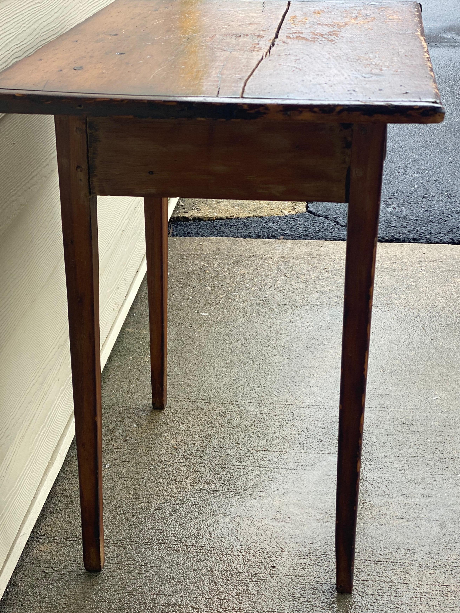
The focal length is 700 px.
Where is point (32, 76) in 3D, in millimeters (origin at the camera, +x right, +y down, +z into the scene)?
(-251, -293, 887)

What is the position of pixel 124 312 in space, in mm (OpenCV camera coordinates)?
(-291, 17, 1921)

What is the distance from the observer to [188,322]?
193 centimetres

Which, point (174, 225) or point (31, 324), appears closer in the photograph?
point (31, 324)

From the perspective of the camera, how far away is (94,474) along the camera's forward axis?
1138 millimetres

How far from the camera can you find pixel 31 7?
3.78 ft

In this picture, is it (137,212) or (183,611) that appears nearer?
(183,611)

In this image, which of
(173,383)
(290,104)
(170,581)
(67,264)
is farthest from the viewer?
(173,383)

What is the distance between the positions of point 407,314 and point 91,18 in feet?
3.83

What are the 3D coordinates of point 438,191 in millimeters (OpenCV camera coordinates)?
(814, -451, 2747)

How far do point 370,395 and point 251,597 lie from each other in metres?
0.64

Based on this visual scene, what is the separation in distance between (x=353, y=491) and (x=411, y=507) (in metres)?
0.32

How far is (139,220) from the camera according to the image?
6.77 ft

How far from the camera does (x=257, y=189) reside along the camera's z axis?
36.1 inches

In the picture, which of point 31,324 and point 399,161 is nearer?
point 31,324

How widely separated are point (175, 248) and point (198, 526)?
1.19 m

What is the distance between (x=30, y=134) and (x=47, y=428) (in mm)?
567

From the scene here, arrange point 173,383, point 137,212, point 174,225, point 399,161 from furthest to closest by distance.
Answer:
point 399,161
point 174,225
point 137,212
point 173,383

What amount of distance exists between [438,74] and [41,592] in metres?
3.68

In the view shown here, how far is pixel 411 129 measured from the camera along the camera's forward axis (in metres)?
3.37

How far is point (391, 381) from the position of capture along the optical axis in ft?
5.59

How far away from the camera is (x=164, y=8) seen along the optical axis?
1.30 metres

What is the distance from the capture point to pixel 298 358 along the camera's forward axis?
5.85 feet
